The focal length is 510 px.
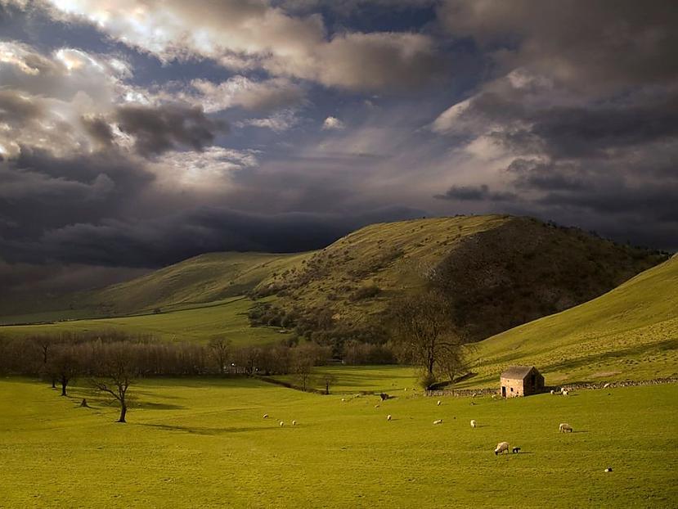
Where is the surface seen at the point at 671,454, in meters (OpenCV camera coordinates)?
(19.92, 12.01, 30.57)

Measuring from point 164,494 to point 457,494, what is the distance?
18.1m

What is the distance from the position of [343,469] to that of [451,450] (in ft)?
28.2

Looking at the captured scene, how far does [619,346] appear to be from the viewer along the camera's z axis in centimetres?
7496

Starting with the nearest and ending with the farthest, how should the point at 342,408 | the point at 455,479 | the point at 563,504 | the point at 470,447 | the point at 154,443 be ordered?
the point at 563,504 → the point at 455,479 → the point at 470,447 → the point at 154,443 → the point at 342,408

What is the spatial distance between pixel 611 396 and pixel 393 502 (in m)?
34.0

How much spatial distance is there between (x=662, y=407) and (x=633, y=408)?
2.24 meters

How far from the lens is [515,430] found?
4297 cm

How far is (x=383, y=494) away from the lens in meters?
29.2

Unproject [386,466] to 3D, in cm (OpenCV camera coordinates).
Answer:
(336, 1501, 3612)

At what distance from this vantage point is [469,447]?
39.0 metres

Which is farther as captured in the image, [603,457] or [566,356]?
[566,356]

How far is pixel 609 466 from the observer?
3008 cm

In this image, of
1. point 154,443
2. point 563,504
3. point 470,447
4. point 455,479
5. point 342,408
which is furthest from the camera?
point 342,408

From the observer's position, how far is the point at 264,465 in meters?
39.7

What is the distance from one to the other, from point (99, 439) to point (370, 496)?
42.1 metres

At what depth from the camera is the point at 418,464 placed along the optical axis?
3568cm

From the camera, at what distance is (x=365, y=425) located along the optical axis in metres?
56.6

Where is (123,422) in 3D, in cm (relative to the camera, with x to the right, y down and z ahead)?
(-3064, 2389, 7227)

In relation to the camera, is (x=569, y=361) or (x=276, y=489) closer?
(x=276, y=489)

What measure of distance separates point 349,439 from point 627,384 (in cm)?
3186

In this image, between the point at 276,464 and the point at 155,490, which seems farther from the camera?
the point at 276,464

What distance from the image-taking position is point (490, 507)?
25358 mm
